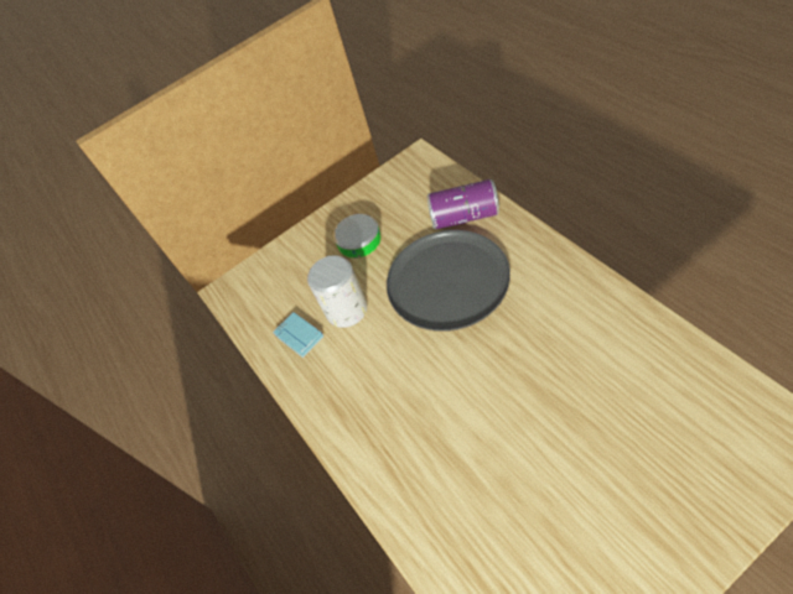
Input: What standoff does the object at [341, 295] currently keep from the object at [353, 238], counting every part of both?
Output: 8 centimeters
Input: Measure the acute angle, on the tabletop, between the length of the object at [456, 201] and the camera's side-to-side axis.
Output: 6 degrees
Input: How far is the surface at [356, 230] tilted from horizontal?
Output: 0 degrees
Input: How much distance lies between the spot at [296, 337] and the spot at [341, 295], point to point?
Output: 13 centimeters
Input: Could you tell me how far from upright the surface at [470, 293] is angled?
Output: 90 degrees
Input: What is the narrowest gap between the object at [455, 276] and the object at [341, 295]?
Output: 4 centimeters
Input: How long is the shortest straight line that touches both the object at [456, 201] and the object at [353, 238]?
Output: 10 centimeters
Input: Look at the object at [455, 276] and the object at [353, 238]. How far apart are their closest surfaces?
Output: 5 centimeters
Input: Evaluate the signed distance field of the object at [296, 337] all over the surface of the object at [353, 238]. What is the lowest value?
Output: 15 centimeters
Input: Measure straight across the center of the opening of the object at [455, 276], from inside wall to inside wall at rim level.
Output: 21 centimeters
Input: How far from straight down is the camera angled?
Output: 38 degrees
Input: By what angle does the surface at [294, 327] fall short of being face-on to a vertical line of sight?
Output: 0 degrees
